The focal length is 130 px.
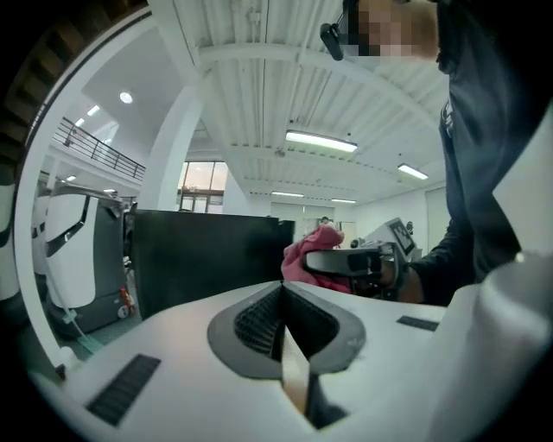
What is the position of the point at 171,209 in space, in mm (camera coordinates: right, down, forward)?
(-935, -73, 939)

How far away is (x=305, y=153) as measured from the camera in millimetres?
2764

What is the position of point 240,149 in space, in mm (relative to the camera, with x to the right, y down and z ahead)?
(-854, -1499, 2611)

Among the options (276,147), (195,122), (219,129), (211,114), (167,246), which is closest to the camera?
(167,246)

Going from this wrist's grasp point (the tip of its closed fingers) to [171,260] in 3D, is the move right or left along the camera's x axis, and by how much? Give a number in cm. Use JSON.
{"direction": "left", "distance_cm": 23.9}

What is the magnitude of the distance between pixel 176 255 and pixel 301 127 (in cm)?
246.7

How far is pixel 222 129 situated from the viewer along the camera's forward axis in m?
1.798

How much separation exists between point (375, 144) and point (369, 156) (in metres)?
0.484

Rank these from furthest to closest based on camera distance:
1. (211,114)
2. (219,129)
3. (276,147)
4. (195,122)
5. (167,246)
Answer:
(276,147) > (219,129) > (211,114) > (195,122) > (167,246)

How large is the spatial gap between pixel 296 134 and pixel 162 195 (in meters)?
1.829

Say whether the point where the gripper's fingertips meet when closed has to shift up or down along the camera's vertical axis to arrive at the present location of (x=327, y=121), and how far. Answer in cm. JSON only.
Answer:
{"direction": "up", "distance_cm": 161.2}

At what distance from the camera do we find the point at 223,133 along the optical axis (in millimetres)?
1892

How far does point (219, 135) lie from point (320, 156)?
218.9 cm

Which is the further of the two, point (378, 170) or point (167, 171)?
point (378, 170)

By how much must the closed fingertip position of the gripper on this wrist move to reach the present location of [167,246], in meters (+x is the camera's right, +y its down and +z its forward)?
(-0.248, 0.008, 0.115)

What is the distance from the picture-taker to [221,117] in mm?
1645

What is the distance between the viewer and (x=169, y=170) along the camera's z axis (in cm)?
85.0

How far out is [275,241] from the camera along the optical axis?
0.882 feet

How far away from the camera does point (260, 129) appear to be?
6.866ft

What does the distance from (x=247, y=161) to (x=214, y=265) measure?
352.7 centimetres

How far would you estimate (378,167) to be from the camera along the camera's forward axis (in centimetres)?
285.0

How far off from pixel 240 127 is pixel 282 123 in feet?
2.457

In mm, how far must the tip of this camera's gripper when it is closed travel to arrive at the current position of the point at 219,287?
209

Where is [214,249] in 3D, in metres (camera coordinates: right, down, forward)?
(-0.131, 0.064, 0.244)

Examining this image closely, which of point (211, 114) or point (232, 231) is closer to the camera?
point (232, 231)

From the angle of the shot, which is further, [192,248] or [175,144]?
[175,144]

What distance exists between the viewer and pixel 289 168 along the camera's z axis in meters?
3.589
